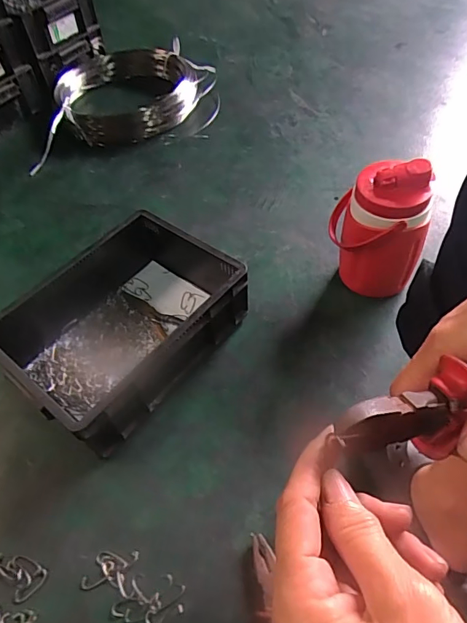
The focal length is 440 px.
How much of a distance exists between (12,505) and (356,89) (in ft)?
4.024

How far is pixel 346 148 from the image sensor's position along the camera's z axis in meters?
1.037

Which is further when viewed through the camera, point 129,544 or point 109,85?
point 109,85

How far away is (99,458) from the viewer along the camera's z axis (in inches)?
24.03

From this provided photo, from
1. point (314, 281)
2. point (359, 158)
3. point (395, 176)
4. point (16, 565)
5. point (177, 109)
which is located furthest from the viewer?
point (177, 109)

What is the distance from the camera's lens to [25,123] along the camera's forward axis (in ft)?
3.850

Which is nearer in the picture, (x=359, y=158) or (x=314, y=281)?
(x=314, y=281)

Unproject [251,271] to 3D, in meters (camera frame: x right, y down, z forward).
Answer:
(0.033, -0.073, 0.814)

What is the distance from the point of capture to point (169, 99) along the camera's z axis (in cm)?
115.2

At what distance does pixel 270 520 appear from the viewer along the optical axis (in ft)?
1.817

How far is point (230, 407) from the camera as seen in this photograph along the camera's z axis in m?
0.650

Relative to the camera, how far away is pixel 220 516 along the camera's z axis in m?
0.568

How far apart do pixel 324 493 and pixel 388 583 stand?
44 mm

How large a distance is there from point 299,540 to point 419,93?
1.269 m

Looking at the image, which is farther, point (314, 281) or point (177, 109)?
point (177, 109)

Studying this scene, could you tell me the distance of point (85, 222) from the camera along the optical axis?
948mm

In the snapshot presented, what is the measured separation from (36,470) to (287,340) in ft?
1.373

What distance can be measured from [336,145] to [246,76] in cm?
42.9

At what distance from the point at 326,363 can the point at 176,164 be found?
2.024 feet

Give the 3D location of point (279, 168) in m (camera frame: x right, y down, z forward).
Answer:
(0.105, -0.326, 1.006)

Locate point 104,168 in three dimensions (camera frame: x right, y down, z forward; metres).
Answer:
(-0.305, -0.340, 1.049)

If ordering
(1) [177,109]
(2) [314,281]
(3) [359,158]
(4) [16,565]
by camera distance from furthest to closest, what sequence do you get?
(1) [177,109]
(3) [359,158]
(2) [314,281]
(4) [16,565]

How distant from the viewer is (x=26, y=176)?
106.3 cm
